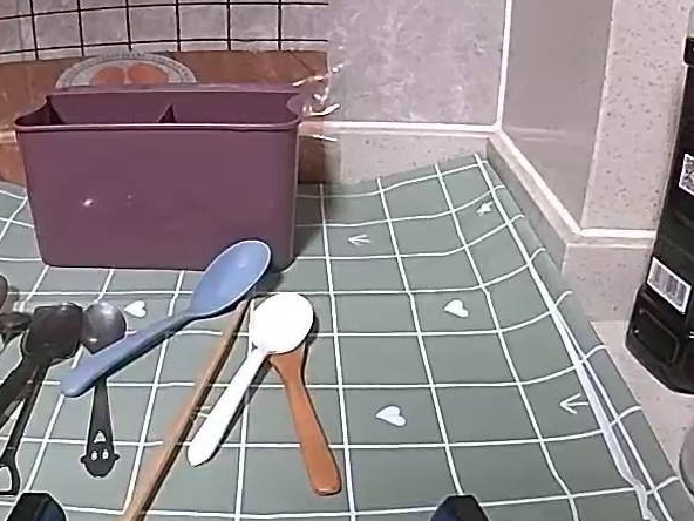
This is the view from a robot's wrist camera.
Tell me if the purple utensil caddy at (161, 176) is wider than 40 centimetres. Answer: no
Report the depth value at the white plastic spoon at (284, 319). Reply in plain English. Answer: From the viewpoint of this photo, the white plastic spoon at (284, 319) is 40.8 centimetres away.
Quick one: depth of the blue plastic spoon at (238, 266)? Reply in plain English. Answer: Relative to the camera, the blue plastic spoon at (238, 266) sits at a depth of 44.3 centimetres.
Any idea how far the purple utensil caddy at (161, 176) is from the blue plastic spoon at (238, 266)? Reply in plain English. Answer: Measured in 3D, the distance from the purple utensil caddy at (161, 176) to the blue plastic spoon at (238, 266) is 7.7 centimetres.
